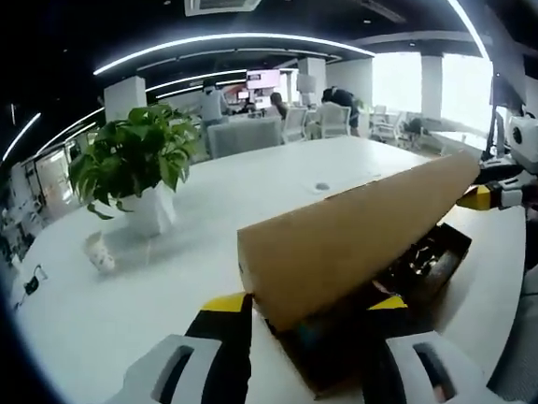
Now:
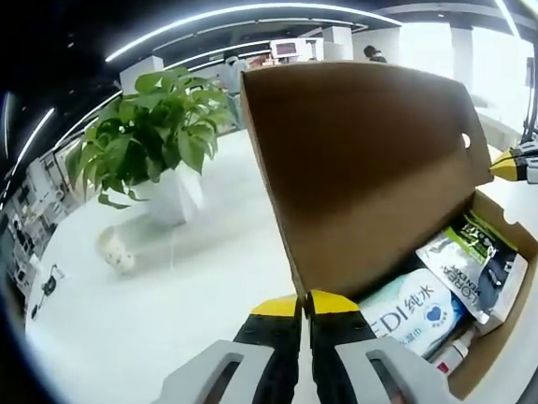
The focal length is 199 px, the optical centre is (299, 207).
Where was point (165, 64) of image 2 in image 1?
[147, 86]
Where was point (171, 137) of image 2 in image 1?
[153, 160]
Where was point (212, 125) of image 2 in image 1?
[186, 154]
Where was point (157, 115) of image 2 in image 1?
[143, 141]
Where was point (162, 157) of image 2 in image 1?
[145, 176]
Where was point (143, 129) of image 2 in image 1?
[131, 152]
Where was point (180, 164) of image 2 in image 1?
[159, 183]
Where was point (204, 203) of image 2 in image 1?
[176, 218]
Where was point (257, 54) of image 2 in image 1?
[234, 83]
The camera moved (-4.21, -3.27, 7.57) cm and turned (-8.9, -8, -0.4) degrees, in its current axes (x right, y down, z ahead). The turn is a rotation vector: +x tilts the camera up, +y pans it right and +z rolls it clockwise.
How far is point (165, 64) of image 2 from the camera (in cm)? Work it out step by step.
Same point in image 1: (147, 86)
Lens distortion: too large to triangulate
Depth by eye ≈ 364.6 cm
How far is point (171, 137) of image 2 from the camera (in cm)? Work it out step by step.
Same point in image 1: (153, 160)
Lens distortion: too large to triangulate
Depth by eye ≈ 26.6 cm
